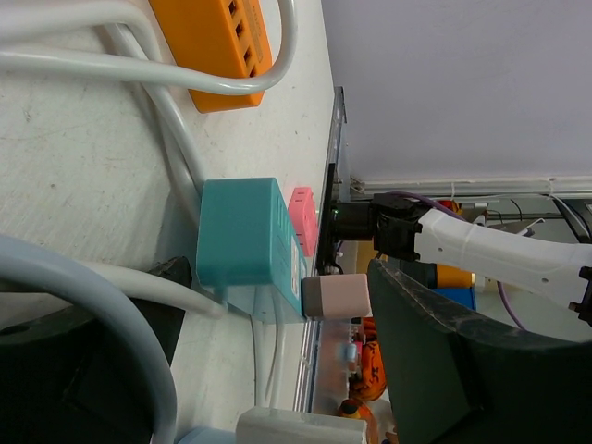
The surface at column 129, row 57 has a depth from the camera of 127 mm.
The surface at column 410, row 66 has a depth from the camera of 656 mm.
The surface at column 371, row 385 has a depth from the camera of 985 mm.
The surface at column 72, row 67 has a depth from the camera of 102 mm.
The surface at column 443, row 148 has a depth from the camera of 815 mm.
The surface at column 68, row 170 has a depth from the camera of 108 mm.
distance from the surface at column 72, row 67 to the surface at column 410, row 66 is roughly 668 mm
From where the picture was taken, the surface at column 43, row 285 is about 68 mm away.
